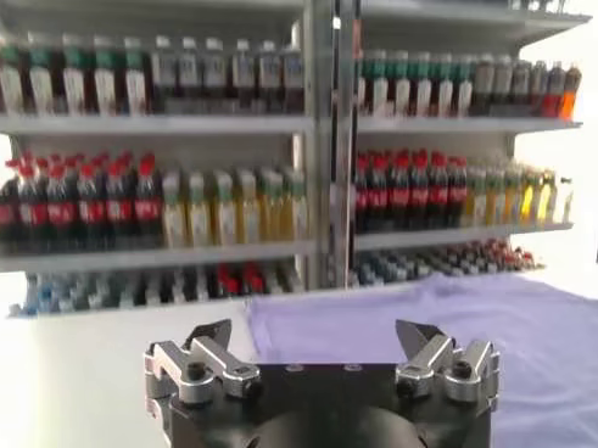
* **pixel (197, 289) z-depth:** 1218 millimetres
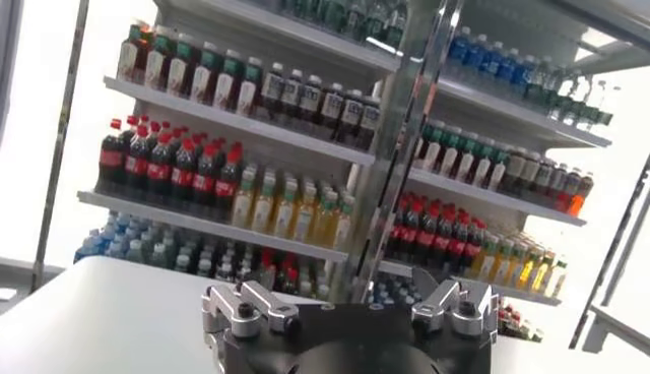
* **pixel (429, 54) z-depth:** 1031 millimetres
